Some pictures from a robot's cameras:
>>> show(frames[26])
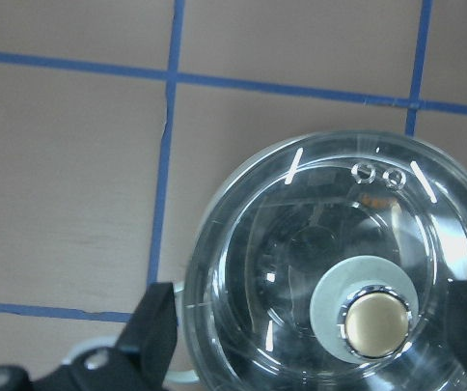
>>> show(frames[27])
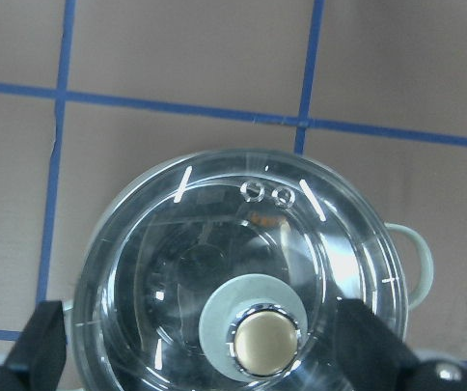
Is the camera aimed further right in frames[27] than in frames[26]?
yes
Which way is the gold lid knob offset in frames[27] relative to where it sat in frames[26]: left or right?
left
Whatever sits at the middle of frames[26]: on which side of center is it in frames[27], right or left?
left
